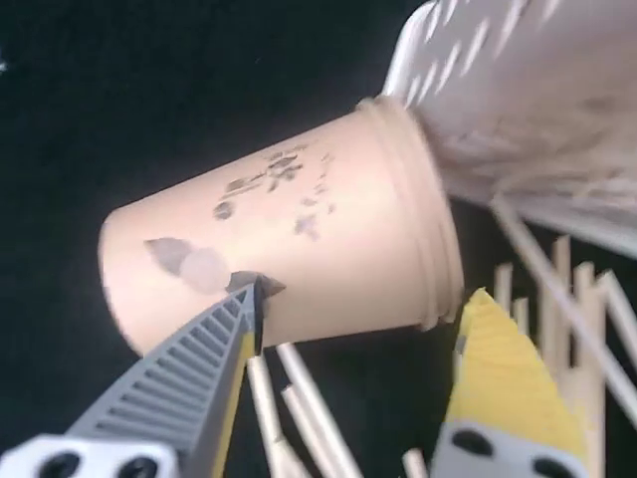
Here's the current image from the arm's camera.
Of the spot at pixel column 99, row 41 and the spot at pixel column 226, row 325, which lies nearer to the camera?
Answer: Going with the spot at pixel column 226, row 325.
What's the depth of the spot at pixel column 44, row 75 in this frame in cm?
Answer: Looks like 17.0 centimetres.
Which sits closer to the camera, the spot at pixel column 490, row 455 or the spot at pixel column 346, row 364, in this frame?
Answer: Looks like the spot at pixel column 490, row 455.
